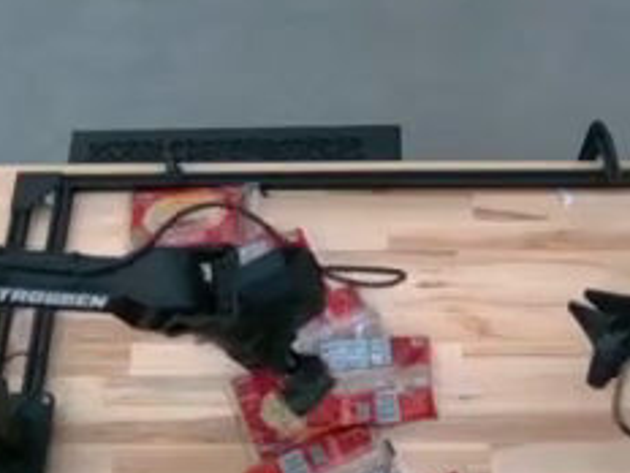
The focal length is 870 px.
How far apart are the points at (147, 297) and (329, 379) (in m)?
0.213
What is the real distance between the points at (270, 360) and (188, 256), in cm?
16.7
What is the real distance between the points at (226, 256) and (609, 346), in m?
0.391
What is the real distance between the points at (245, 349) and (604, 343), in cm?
36.2
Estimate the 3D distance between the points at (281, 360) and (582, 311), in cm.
33.6
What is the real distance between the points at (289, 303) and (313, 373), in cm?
10.0
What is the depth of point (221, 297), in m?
0.800
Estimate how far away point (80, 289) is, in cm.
72.4
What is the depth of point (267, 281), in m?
0.804
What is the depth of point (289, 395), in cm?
88.4
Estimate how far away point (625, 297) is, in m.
0.972
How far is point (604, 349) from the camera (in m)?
0.874
